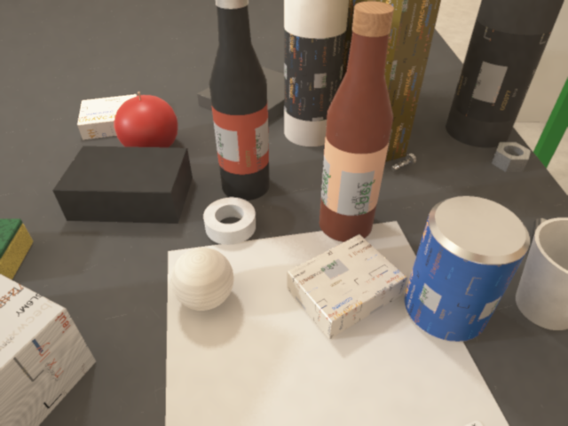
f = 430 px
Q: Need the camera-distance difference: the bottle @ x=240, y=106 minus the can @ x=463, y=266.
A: 0.121 m.
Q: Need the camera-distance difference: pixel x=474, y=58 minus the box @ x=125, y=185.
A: 0.080 m.
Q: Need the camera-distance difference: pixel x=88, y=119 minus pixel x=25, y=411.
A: 0.303 m.
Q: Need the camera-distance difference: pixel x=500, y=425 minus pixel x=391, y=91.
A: -0.179 m.
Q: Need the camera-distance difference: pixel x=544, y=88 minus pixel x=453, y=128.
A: 1.272 m.
